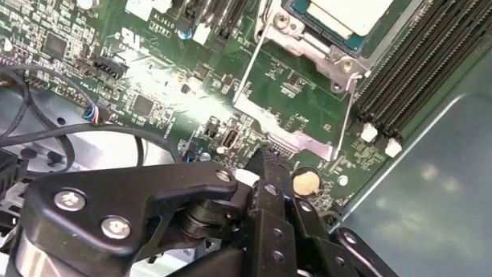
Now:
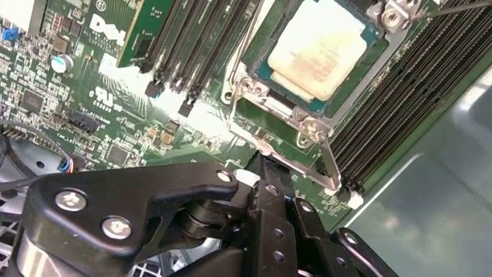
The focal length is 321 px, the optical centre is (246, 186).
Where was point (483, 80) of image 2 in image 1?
out of view
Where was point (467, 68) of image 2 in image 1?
out of view
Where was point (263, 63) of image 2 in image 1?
out of view
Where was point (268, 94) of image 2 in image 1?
[303, 31]
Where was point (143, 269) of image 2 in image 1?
hidden
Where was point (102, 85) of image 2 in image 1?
[128, 26]
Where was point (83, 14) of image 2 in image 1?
out of view
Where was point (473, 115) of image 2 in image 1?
out of view
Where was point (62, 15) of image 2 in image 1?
out of view
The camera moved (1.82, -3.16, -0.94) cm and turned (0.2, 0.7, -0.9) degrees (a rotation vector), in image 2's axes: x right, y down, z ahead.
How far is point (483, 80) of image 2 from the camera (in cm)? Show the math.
Same point in image 1: out of view, so can't triangulate
Depth by eye ≈ 18.4 cm
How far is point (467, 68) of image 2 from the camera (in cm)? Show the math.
Same point in image 1: out of view, so can't triangulate
Depth by eye ≈ 18.0 cm
